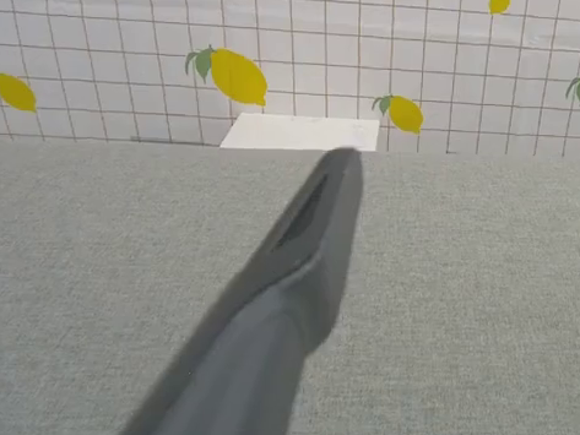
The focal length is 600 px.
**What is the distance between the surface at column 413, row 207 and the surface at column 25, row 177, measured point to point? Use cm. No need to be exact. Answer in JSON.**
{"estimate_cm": 26}

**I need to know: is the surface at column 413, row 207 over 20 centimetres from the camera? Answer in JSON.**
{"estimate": true}

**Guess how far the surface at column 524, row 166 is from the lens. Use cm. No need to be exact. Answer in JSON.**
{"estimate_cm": 42}

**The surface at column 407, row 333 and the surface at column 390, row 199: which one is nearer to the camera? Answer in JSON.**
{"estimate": "surface at column 407, row 333"}

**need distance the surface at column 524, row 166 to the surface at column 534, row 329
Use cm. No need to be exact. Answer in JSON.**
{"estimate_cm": 17}

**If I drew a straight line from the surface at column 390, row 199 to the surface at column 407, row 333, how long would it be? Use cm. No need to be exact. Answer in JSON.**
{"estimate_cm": 12}

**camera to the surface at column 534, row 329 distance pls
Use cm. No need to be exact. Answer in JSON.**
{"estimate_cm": 29}

